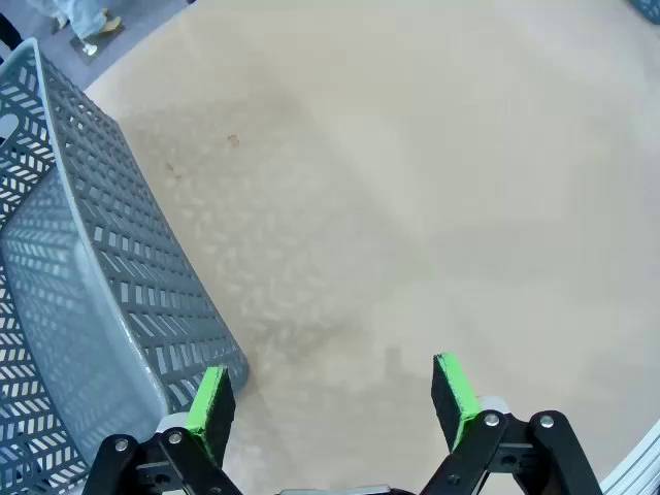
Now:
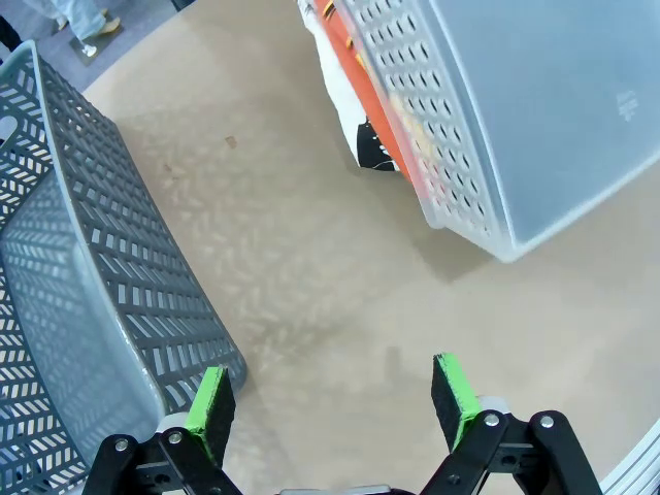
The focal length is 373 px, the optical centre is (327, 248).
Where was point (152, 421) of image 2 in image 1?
[153, 420]
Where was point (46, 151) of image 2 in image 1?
[48, 149]
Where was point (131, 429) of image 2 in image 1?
[132, 428]
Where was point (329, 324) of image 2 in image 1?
[331, 323]
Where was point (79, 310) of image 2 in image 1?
[81, 309]
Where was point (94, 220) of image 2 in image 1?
[96, 218]
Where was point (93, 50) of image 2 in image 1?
[93, 49]
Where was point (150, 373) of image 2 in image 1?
[153, 372]
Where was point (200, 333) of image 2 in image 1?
[202, 332]
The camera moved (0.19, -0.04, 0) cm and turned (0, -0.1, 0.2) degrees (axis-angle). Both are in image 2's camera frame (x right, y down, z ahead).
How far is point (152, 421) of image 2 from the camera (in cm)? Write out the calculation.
Same point in image 1: (153, 420)
Lens distortion: too large to triangulate
Estimated depth ≈ 24.9 cm
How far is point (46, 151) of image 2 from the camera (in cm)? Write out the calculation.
Same point in image 1: (48, 149)
Lens distortion: too large to triangulate
Estimated depth ≈ 28.1 cm
